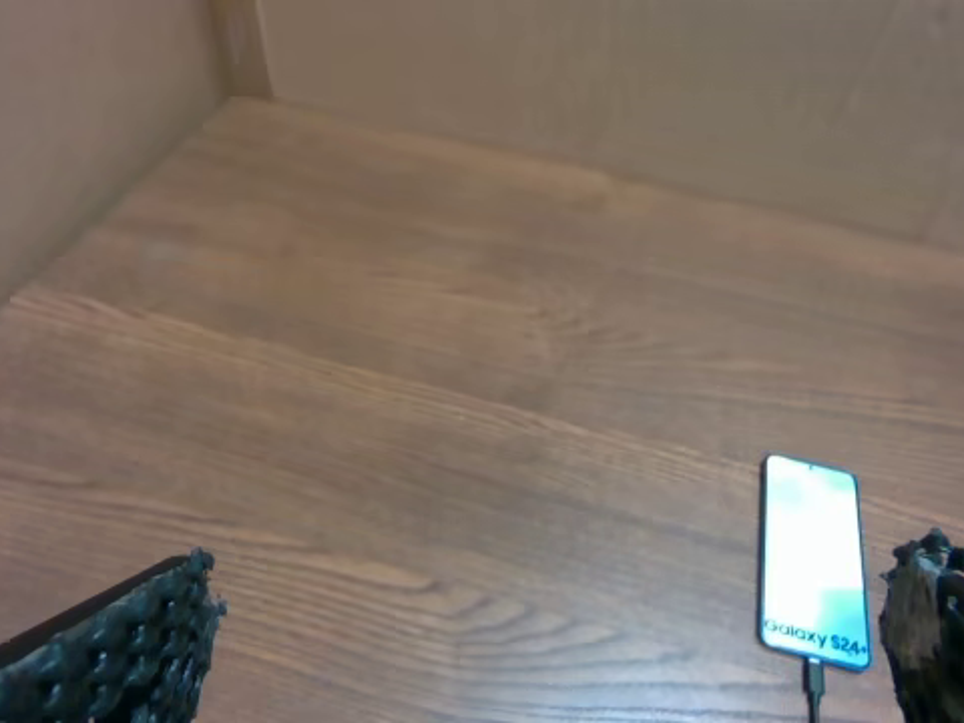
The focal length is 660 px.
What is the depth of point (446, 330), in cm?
61.4
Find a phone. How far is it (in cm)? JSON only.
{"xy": [812, 621], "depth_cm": 45.8}
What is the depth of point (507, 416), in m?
0.556
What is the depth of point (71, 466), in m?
0.495
